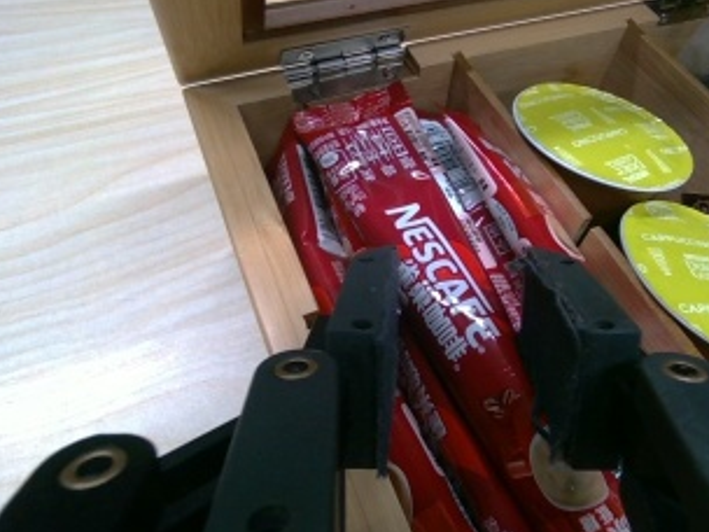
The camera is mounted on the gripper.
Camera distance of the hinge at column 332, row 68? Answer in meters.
0.144

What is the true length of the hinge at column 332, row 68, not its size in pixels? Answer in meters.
0.036

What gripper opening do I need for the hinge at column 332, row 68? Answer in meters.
0.015

